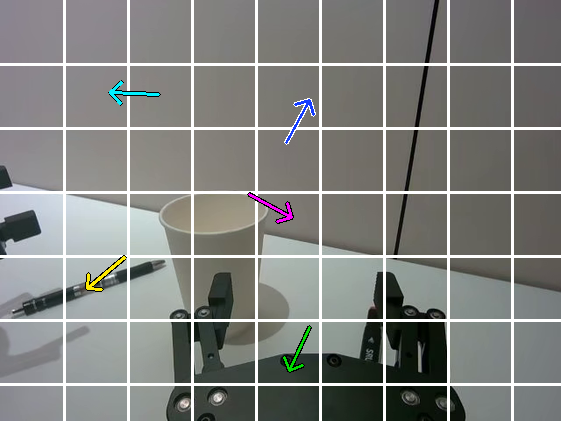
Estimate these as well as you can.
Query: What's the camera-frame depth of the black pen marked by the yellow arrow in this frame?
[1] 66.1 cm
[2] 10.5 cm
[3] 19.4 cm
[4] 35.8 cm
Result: [4]
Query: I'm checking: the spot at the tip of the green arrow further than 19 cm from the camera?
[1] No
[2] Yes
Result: [1]
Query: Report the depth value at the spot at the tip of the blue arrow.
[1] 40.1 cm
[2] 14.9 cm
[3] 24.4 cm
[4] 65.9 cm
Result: [1]
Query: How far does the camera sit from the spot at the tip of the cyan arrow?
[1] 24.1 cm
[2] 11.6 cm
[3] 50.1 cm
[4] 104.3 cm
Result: [3]
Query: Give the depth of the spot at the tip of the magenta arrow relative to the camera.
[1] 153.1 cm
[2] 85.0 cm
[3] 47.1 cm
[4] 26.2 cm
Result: [3]
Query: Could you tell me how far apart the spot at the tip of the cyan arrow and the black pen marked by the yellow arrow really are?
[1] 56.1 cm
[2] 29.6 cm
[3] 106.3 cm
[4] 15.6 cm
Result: [2]
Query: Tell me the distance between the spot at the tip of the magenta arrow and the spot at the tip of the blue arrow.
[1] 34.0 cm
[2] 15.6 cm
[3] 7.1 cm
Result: [2]
